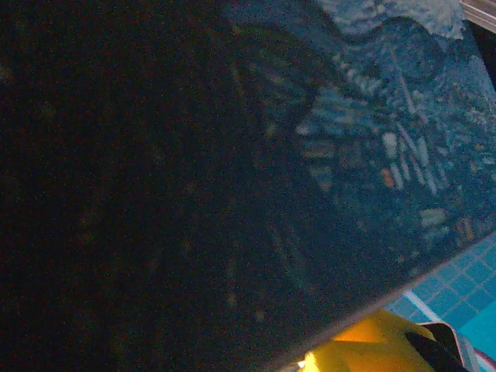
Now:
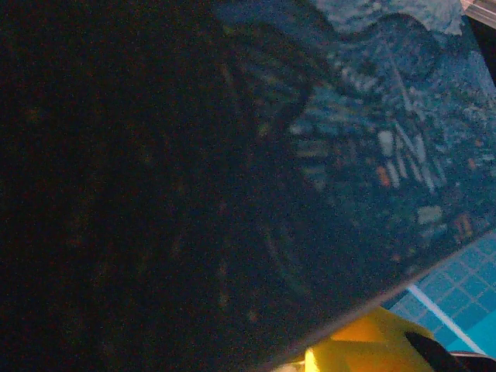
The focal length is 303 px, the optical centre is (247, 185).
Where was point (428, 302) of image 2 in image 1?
[419, 302]
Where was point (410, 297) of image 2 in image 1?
[402, 298]
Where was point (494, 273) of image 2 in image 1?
[482, 272]
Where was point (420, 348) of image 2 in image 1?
on the gripper
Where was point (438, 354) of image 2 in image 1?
on the gripper
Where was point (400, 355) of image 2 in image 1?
on the gripper
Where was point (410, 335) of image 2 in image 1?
on the gripper
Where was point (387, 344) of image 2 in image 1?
on the gripper
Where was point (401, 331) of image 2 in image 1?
on the gripper
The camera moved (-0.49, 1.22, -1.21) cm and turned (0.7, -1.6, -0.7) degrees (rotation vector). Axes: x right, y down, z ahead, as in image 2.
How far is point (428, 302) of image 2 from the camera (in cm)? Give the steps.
Same point in image 1: (419, 302)
Lens distortion: small
Without the rotation = (419, 302) rotated by (-0.7, 1.6, 0.7) degrees = (430, 310)
Disparity in y = 310 - 302 = 8 px, too small to triangulate
Depth by eye ~ 60.1 cm
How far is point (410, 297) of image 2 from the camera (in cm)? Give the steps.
Same point in image 1: (402, 298)
Lens distortion: small
Without the rotation = (402, 298) rotated by (-0.7, 1.6, 0.7) degrees = (412, 306)
Disparity in y = 306 - 297 = 9 px, too small to triangulate
Depth by eye ~ 61.6 cm
